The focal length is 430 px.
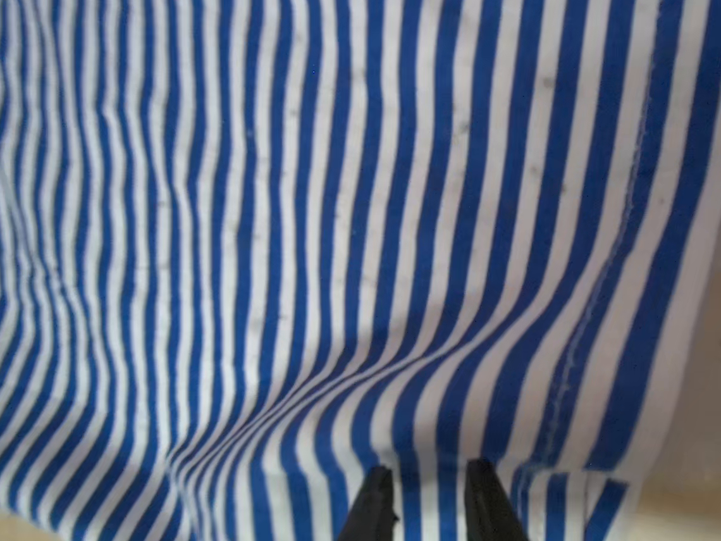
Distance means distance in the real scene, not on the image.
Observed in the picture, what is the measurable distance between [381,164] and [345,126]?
1.4 centimetres

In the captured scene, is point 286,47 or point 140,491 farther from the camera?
point 140,491

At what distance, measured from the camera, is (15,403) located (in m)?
0.18

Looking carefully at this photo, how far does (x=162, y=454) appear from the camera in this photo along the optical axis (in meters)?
0.16

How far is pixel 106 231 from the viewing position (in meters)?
0.15

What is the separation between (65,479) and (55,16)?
0.481ft

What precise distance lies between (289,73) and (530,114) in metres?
0.07

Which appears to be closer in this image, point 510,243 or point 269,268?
point 510,243

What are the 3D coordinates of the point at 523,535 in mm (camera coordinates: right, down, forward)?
(29, 43, 72)

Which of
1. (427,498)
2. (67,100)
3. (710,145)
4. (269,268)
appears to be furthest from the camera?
(67,100)

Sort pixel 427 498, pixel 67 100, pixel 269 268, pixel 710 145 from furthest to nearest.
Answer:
pixel 67 100
pixel 269 268
pixel 427 498
pixel 710 145

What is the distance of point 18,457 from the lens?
177 millimetres

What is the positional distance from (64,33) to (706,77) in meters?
0.18

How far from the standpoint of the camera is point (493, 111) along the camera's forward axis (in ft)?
0.32

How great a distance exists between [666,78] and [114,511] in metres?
0.21

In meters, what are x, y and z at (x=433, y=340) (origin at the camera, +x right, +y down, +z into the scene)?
(0.020, 0.017, 0.110)

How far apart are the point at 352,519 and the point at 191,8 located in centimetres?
13.1

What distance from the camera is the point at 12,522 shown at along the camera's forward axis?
0.21m

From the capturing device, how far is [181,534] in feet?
0.52

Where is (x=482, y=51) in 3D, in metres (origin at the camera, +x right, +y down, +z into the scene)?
(0.029, -0.048, 0.096)

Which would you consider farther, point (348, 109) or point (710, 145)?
point (348, 109)

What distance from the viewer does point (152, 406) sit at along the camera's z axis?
0.16 m

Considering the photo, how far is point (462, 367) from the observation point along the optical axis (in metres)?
0.10
